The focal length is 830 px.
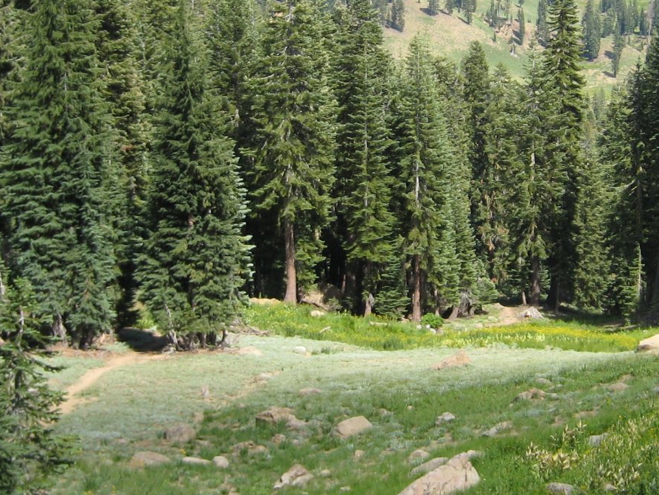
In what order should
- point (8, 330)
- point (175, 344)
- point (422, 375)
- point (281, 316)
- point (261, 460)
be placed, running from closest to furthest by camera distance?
1. point (8, 330)
2. point (261, 460)
3. point (422, 375)
4. point (175, 344)
5. point (281, 316)

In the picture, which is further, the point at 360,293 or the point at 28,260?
the point at 360,293

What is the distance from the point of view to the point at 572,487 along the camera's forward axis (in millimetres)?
13646

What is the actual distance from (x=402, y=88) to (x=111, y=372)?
28.9 meters

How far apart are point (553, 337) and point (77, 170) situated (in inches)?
1080

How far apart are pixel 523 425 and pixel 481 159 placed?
185 feet

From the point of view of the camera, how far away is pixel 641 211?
185ft

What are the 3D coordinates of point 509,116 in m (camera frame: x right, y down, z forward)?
(15.09, -10.97, 67.93)

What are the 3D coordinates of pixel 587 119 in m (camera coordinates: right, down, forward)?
(22.94, -11.34, 71.68)

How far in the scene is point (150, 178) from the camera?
40528 mm

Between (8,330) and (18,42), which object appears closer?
(8,330)

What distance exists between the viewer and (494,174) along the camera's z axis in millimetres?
70503

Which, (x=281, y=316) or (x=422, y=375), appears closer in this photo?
(x=422, y=375)

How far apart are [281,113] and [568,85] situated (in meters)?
22.0

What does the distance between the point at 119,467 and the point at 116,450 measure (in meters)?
1.61

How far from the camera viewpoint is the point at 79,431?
2637 cm

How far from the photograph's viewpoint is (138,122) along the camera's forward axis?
51.9 m

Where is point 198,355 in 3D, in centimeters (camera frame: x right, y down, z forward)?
(-589, 487, 3960)

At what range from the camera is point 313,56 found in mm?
55289

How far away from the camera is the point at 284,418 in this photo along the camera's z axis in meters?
27.4

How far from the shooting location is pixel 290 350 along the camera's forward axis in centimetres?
4243

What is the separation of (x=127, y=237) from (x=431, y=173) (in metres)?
19.5

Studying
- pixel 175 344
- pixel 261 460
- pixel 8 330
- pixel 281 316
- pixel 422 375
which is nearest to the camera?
pixel 8 330
